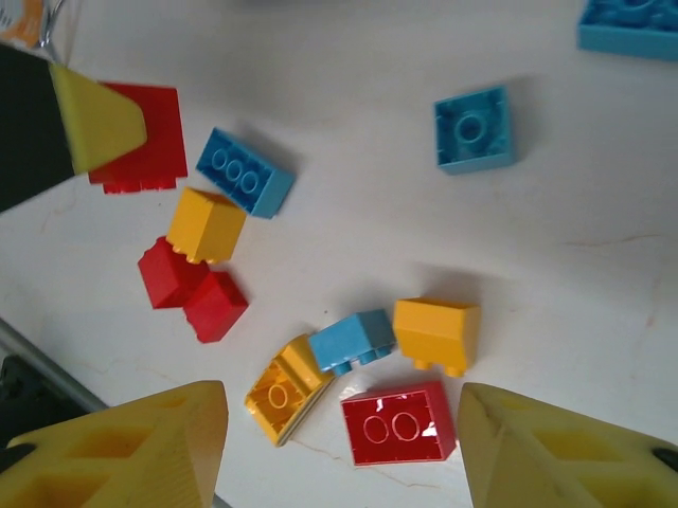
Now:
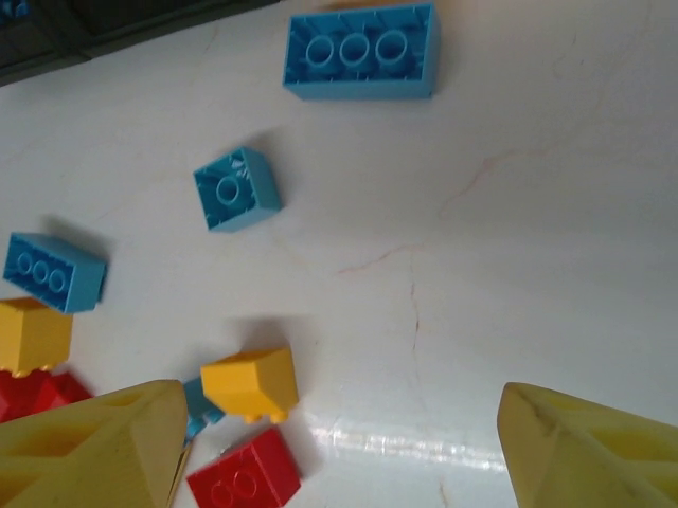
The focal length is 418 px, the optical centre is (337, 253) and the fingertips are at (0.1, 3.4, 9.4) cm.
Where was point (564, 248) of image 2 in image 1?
out of view
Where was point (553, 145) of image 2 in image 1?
out of view
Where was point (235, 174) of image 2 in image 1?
[484, 113]
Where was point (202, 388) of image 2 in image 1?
[392, 320]
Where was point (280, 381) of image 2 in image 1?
[470, 337]
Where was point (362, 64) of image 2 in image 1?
out of view
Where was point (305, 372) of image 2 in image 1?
[491, 336]
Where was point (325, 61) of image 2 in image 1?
[642, 6]
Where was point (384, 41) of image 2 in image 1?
out of view
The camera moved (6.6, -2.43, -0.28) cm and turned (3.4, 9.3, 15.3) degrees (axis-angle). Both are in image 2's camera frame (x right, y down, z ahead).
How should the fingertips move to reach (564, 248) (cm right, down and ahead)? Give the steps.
Match in image 1: out of view, so can't triangulate
Depth ≈ 16.3 cm
Right of the camera = (x − centre x) × depth / focal length = (564 − 337) × 16.3 / 418 = 8.9 cm
Down from the camera = (y − centre y) × depth / focal length = (248 − 253) × 16.3 / 418 = -0.2 cm
Offset = (right, down, depth) − fingertips = (8.9, -0.2, 16.3) − (0.1, 3.4, 9.4) = (8.8, -3.6, 6.9) cm
Would the fingertips close on that exact spot? no
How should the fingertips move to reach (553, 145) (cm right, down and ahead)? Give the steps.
Match in image 1: out of view, so can't triangulate
Depth ≈ 16.4 cm
Right of the camera = (x − centre x) × depth / focal length = (553 − 337) × 16.4 / 418 = 8.5 cm
Down from the camera = (y − centre y) × depth / focal length = (145 − 253) × 16.4 / 418 = -4.2 cm
Offset = (right, down, depth) − fingertips = (8.5, -4.2, 16.4) − (0.1, 3.4, 9.4) = (8.4, -7.6, 7.0) cm
Would the fingertips close on that exact spot? no
